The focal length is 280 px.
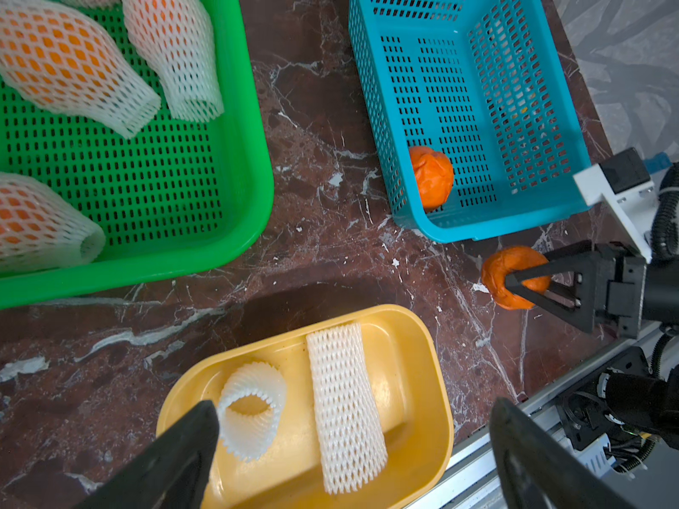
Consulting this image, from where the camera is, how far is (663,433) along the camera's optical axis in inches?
12.73

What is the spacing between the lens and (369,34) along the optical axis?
280 mm

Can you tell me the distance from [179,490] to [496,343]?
0.399 meters

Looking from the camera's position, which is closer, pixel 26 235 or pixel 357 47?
pixel 26 235

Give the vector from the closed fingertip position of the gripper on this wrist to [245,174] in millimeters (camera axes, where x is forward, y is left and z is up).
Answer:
(157, 86, 115)

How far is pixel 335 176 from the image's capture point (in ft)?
1.179

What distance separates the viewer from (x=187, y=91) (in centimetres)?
26.4

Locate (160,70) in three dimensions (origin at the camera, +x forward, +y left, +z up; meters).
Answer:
(0.269, 0.163, 0.159)

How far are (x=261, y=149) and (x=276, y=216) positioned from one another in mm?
103

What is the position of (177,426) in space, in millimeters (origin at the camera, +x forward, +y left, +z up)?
(83, 46, -46)

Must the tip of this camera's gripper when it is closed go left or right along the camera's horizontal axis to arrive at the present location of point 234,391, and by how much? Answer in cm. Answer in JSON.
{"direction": "left", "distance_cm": 7.8}

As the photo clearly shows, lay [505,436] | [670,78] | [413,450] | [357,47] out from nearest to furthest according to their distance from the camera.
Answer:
[505,436], [413,450], [357,47], [670,78]

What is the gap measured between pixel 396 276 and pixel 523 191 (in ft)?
0.745

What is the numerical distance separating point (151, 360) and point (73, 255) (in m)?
0.107

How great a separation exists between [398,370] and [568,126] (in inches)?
13.79

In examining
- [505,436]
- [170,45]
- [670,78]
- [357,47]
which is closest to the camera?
[505,436]

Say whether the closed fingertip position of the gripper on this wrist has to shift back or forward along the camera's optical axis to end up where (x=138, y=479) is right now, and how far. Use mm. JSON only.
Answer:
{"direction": "back", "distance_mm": 29}

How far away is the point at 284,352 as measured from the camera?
0.302 metres

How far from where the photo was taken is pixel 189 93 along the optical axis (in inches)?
10.39

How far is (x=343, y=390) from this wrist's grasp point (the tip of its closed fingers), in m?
0.197

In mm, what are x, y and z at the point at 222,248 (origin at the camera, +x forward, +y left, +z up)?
(218, 87, 4)

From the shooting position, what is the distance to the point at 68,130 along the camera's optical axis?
28.6cm

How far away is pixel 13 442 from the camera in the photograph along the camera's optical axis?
0.243m

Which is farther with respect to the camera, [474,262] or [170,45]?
[474,262]

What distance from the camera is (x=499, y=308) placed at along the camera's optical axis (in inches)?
15.41

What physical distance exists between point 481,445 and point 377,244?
267 mm

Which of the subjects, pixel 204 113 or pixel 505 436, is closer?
pixel 505 436
